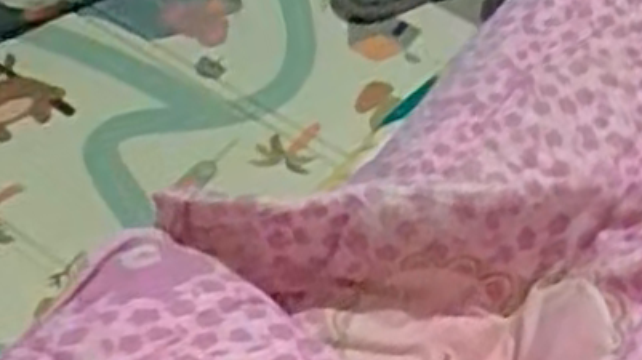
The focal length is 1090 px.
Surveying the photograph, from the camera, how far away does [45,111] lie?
1459mm

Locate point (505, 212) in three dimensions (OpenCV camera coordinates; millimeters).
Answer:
(107, 19, 627)

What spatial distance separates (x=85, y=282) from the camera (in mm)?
607

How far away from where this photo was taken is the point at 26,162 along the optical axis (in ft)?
4.656

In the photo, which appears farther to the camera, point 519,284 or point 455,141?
point 455,141

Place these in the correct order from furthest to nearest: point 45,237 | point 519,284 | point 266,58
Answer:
point 266,58
point 45,237
point 519,284

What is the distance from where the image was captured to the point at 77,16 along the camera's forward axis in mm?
1571

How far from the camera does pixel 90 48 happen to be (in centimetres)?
153.0

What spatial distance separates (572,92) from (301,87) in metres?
0.785

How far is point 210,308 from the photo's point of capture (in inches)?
22.57

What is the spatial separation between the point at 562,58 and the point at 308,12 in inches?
34.67

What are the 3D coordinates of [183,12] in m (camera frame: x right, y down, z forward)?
(-0.199, -0.244, 1.580)

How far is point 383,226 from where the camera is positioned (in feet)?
2.048

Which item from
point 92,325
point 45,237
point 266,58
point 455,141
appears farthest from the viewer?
point 266,58

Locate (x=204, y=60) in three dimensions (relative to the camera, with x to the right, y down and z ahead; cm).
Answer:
(-16.4, -16.9, 153.7)

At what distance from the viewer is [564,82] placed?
78.7cm

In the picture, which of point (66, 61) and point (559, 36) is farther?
point (66, 61)

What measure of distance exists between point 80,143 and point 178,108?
136 mm

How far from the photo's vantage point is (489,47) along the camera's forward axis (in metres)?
0.831

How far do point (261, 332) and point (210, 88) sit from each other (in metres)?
0.979

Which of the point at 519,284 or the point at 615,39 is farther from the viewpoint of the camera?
the point at 615,39

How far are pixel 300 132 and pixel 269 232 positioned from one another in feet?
2.716

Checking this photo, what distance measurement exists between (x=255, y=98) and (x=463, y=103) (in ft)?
2.508
